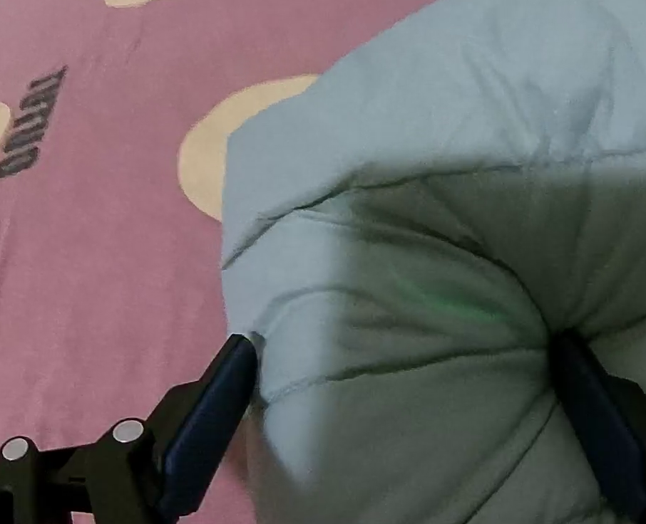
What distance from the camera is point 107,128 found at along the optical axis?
217 millimetres

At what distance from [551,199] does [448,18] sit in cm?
5.4

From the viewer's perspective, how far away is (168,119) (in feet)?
0.690

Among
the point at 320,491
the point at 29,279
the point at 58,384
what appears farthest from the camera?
the point at 29,279

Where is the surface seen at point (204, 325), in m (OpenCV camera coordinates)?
(-0.043, 0.023, 0.152)

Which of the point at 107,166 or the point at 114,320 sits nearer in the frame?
the point at 114,320

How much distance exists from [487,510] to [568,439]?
26mm

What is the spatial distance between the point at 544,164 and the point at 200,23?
254 mm

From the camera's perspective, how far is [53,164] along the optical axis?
0.211m

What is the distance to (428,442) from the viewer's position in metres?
0.082

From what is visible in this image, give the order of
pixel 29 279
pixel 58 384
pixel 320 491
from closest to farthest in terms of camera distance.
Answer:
pixel 320 491, pixel 58 384, pixel 29 279

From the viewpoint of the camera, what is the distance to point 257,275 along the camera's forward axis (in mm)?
112

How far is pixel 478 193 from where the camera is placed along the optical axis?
0.300ft

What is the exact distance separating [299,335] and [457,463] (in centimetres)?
4.4

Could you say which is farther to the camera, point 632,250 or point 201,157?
point 201,157

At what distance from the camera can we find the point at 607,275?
0.299ft

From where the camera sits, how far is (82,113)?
229 mm

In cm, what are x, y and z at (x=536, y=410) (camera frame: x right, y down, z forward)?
(4.8, 3.6, 8.8)

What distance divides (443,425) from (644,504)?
4.4 centimetres

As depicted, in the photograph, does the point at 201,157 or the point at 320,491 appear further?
the point at 201,157

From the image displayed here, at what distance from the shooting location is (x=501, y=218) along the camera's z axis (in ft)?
0.303

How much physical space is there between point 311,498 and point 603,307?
84mm

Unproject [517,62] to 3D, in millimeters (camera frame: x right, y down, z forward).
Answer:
(44, -47, 87)
